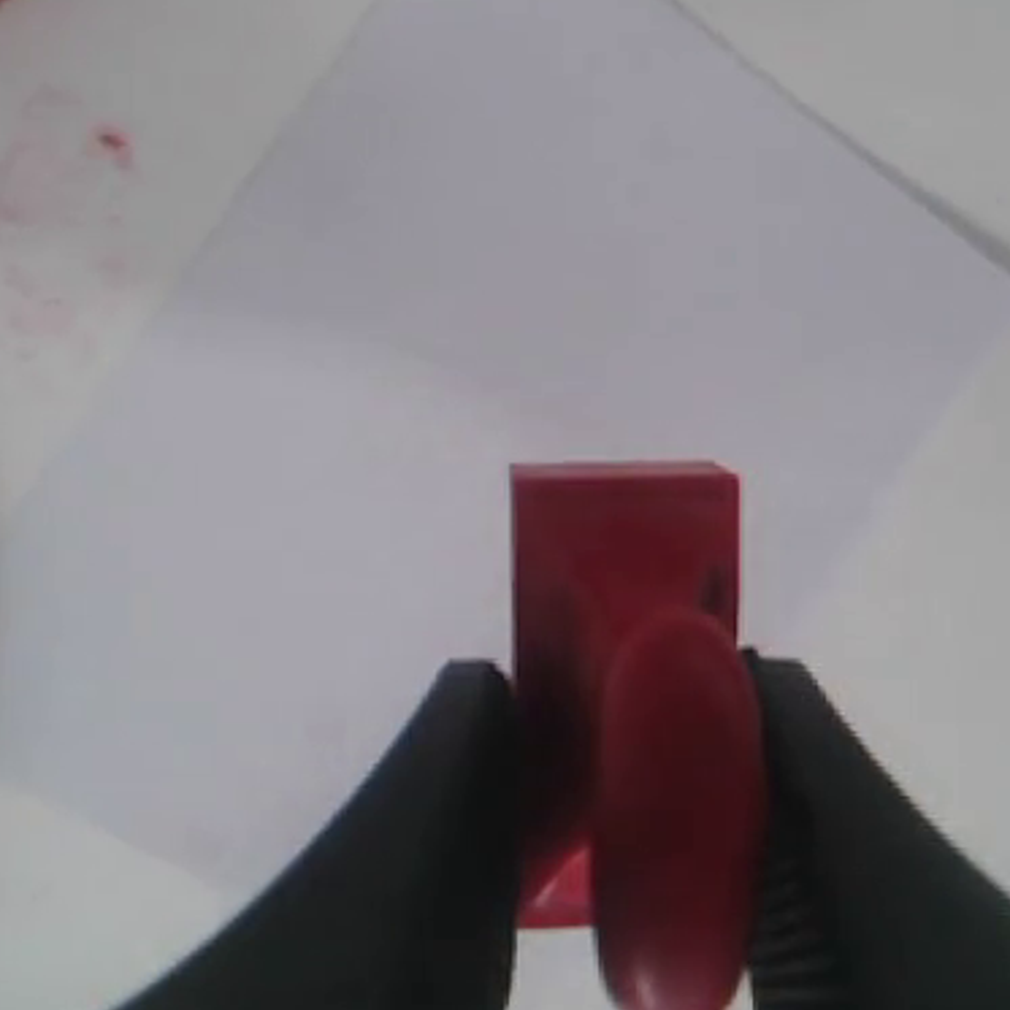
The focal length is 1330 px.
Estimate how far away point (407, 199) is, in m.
0.191
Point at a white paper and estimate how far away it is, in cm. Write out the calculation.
Position in the image: (542, 231)
Opposite edges: (180, 865), (754, 77)
Size in pixels = √((754 − 180)² + (865 − 77)²) = 975 px
Actual size ≈ 14.2 cm
Distance from the camera = focal length × actual size / size in pixels = 1330 × 14.2 / 975 = 19.4 cm
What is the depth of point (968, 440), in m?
0.208
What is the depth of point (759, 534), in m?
0.204
